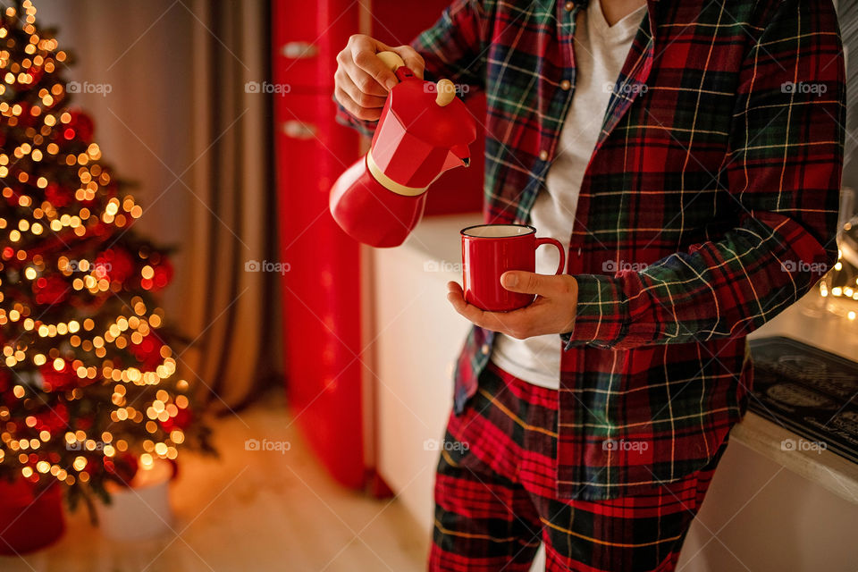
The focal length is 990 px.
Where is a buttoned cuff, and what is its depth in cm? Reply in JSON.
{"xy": [599, 313], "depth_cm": 98.0}
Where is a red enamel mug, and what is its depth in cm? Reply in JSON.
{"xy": [498, 261], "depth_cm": 100.7}
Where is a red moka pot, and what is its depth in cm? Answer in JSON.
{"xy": [402, 159], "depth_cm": 106.6}
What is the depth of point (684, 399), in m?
1.10
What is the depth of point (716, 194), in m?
1.06
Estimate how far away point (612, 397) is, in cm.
109.1
